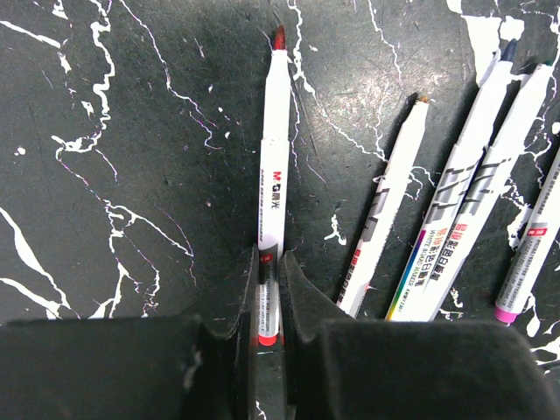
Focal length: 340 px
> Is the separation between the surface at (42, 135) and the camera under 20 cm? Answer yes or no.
Yes.
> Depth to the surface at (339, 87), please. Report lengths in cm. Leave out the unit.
11.7
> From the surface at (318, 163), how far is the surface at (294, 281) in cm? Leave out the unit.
4.9
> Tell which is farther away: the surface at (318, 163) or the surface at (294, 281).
surface at (318, 163)
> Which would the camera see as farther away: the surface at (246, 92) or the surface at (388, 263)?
surface at (388, 263)
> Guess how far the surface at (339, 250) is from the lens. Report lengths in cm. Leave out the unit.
15.0
